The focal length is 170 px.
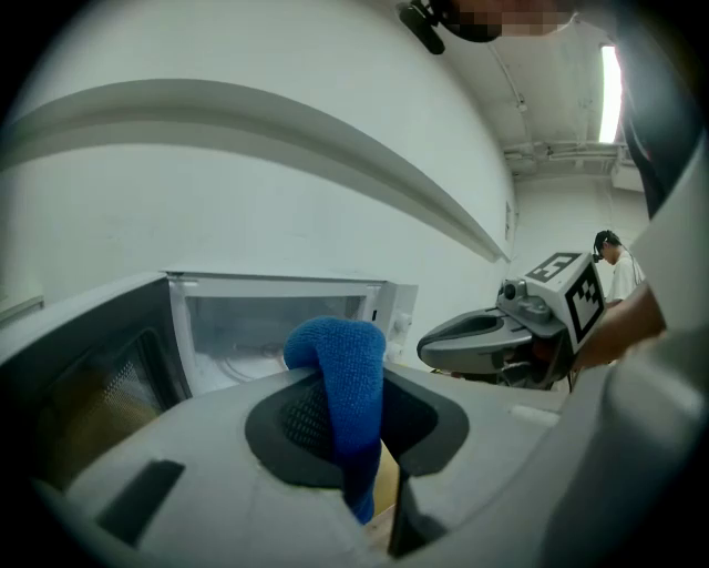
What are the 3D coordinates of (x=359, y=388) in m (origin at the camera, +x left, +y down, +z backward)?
(-0.003, 0.048, -0.068)

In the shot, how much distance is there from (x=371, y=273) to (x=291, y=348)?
0.760 m

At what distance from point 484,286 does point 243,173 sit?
8.721 feet

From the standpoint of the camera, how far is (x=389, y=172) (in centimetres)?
75.1

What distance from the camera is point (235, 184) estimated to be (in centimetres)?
45.4

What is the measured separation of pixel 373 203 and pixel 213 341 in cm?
81.4

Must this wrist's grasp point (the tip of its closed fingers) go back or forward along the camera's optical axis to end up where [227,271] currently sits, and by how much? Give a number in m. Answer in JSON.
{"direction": "forward", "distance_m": 0.065}

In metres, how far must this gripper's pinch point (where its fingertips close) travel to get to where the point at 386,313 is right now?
0.229

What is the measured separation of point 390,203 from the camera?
82.4 cm

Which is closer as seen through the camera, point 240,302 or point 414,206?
point 240,302

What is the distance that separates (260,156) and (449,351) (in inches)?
29.45

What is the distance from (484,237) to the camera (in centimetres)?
147.7

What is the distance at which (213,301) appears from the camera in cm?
35.7

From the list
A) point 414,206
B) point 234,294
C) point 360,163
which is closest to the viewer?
point 234,294

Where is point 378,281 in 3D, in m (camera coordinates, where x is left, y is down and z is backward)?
(-0.048, -0.002, -0.326)

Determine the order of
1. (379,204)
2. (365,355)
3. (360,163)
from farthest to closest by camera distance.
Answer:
(379,204), (360,163), (365,355)

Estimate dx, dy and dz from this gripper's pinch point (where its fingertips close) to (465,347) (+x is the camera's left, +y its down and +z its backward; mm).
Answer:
(-91, 5, -17)

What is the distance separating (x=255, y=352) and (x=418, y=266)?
977 millimetres

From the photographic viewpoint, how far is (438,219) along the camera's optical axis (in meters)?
1.075

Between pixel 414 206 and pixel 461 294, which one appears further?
pixel 461 294

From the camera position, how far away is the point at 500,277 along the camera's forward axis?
2462mm

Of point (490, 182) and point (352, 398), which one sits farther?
point (490, 182)

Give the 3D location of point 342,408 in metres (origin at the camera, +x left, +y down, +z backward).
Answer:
(0.005, 0.061, -0.069)

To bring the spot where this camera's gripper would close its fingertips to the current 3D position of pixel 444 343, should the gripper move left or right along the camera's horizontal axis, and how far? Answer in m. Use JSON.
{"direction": "right", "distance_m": 0.078}

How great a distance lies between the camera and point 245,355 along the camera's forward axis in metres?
0.317

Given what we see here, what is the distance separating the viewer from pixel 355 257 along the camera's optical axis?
76.3cm

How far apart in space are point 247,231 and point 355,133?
530 millimetres
